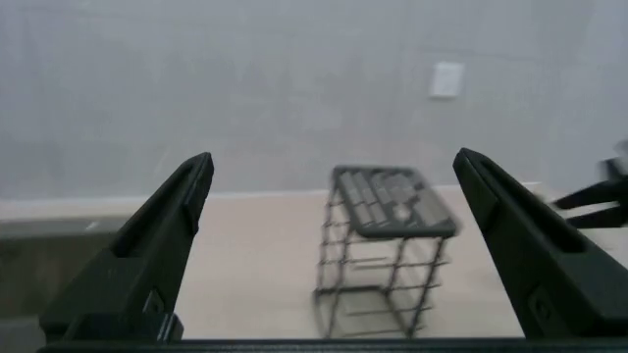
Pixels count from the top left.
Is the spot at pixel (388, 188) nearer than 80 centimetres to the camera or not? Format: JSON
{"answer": true}
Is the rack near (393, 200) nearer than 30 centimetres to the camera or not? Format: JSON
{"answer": false}
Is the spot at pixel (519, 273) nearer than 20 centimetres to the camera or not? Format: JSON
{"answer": true}
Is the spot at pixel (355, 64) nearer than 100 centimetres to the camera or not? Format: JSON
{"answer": true}
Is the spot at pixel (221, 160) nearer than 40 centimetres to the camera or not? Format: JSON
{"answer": false}
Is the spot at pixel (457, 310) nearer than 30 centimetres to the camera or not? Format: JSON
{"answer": false}
